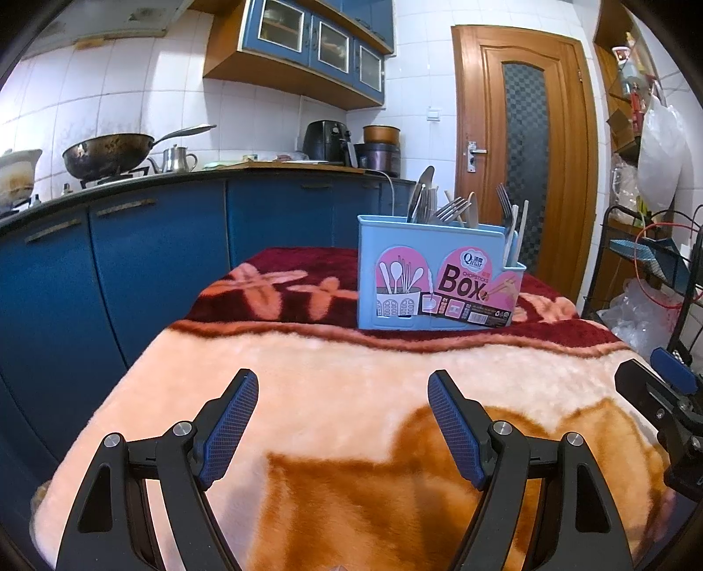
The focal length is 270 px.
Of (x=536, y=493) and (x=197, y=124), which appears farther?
(x=197, y=124)

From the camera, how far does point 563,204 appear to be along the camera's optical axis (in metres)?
1.040

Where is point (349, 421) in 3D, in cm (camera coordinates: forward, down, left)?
(16.1, 7.7, -0.3)

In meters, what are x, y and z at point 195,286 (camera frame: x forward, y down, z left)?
(0.649, -0.038, 0.402)

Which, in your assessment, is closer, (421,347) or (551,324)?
(421,347)

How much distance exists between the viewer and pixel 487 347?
0.235 m

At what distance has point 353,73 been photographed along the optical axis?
3.629ft

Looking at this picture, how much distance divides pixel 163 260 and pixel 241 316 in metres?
0.441

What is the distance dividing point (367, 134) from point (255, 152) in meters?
0.658

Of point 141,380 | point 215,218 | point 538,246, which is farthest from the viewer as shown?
point 538,246

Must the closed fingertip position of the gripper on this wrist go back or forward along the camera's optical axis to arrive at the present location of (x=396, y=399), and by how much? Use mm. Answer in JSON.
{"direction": "forward", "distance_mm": 48}

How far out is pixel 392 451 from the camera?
0.457 feet

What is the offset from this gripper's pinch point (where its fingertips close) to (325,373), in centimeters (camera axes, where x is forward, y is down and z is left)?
(7.2, 2.1, 1.5)

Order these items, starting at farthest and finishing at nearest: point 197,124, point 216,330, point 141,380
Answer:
1. point 197,124
2. point 216,330
3. point 141,380

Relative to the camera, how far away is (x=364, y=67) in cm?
116.5

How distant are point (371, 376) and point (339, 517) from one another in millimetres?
112

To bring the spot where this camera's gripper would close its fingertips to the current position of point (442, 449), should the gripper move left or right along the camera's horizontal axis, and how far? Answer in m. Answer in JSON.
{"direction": "right", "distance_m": 0.058}

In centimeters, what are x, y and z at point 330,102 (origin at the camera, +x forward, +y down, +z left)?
(139.8, -127.2, 9.7)

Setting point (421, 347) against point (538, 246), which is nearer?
point (421, 347)

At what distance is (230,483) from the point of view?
11.2 centimetres

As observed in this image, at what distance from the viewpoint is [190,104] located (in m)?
0.802

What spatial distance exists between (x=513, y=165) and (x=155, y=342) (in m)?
1.610

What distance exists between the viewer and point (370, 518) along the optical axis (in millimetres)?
100

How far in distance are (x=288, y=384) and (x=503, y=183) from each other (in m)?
1.498

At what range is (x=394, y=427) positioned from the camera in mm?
156

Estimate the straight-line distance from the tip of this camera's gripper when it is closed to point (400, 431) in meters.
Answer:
0.062

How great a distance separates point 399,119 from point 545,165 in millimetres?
941
